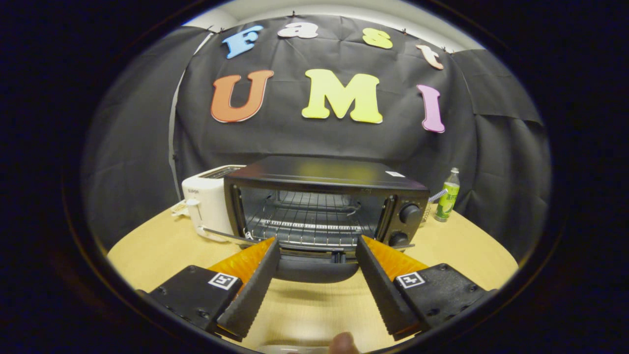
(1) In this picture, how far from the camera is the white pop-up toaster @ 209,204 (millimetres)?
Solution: 261 millimetres
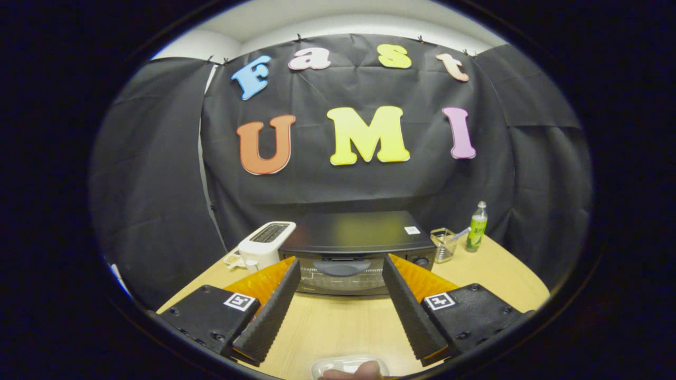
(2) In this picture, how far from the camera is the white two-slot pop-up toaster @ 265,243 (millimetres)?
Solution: 405 millimetres
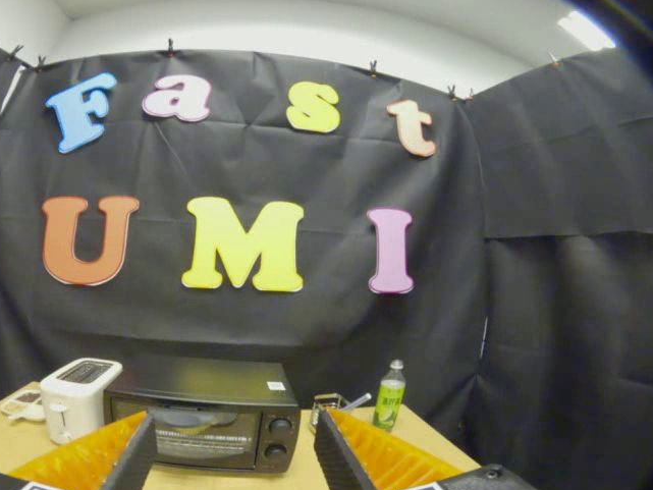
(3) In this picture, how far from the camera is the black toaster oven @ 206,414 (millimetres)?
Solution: 421 millimetres
